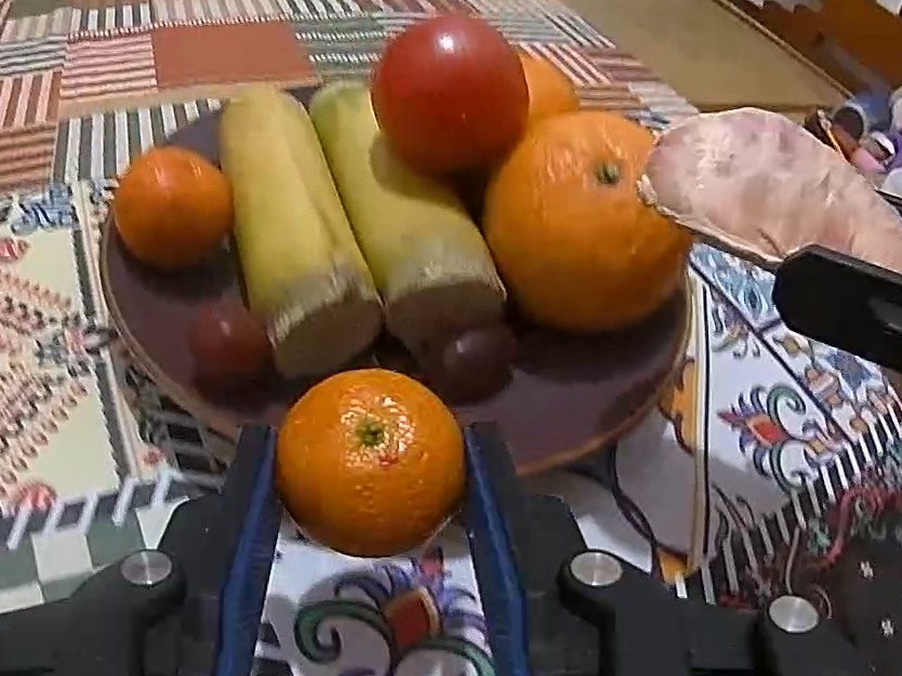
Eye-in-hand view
To place a cup beside the peeled pomelo segment at (742,180) on the side away from the small orange at (370,453), should it go right or left of the peeled pomelo segment at (742,180) in the image?
Right.
If the picture were rotated 90 degrees to the left, would the peeled pomelo segment at (742,180) sit below or above the small orange at (370,453)?
Above.
